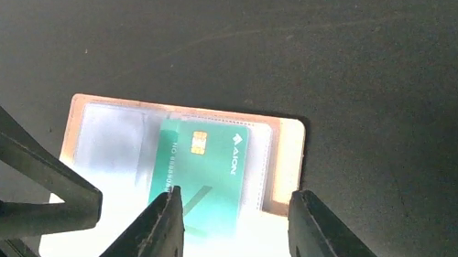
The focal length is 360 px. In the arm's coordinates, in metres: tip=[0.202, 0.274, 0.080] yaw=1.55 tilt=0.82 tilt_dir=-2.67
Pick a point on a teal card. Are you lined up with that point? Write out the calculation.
Teal card: pixel (201, 157)
Going straight down, the gripper lands at: (309, 197)
Gap right in the image ≈ -0.049 m
Gap up in the image ≈ 0.018 m
Image right, in the arm's axes = (cos(yaw), sin(yaw)) = (cos(1.55), sin(1.55)) = (0.021, 1.000)
Image up, in the arm's axes = (-sin(yaw), cos(yaw)) = (-1.000, 0.021)
Move = gap right · image right + gap up · image up = -0.049 · (0.021, 1.000) + 0.018 · (-1.000, 0.021) = (-0.019, -0.049) m
Target = tip + move = (0.202, 0.274) + (-0.019, -0.049) = (0.183, 0.225) m
Length of the move = √((-0.019)² + (-0.049)²) = 0.053 m
Lined up (within 0.02 m)? 0.053 ≥ 0.02, so no
